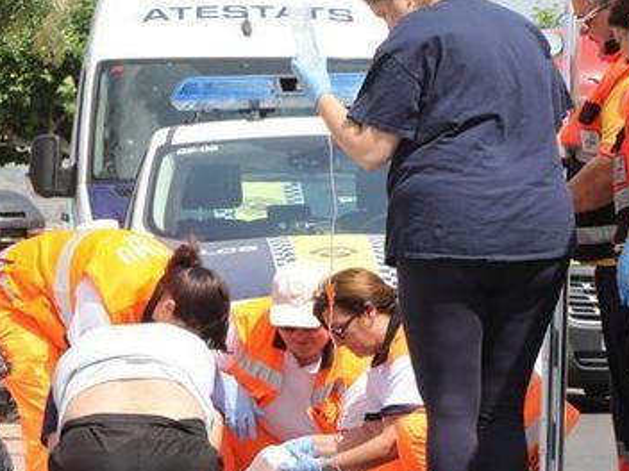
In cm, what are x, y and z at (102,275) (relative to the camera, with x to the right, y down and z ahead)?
(-68, 13, 799)

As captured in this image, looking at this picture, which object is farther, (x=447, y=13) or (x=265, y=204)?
(x=265, y=204)

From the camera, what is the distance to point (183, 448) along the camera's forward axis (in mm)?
7025

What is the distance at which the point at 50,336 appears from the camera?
8.20 meters

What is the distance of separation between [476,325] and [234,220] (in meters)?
4.22

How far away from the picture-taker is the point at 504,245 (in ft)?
24.5

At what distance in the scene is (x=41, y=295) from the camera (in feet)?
26.7

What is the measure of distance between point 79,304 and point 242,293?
2.34 metres

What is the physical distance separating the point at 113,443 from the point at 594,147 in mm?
2303

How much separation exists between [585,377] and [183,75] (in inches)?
133

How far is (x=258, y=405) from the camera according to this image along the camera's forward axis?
8670 mm

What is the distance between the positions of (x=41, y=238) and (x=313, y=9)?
8626 mm

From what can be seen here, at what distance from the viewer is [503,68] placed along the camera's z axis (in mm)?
7528

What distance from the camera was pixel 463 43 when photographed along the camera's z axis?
7512mm

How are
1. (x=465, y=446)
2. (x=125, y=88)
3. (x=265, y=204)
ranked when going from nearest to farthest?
(x=465, y=446) < (x=265, y=204) < (x=125, y=88)

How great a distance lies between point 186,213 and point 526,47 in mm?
4404

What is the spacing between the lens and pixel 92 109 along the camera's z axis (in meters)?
16.4

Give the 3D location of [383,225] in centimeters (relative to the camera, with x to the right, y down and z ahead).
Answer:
(31, -4, 1145)

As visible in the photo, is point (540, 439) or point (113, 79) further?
point (113, 79)

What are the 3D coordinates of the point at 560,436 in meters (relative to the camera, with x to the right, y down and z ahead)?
(0.77, 0.63, 7.88)

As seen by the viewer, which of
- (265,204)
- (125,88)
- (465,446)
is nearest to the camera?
(465,446)

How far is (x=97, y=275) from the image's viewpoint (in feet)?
26.2

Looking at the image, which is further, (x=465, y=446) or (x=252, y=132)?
(x=252, y=132)
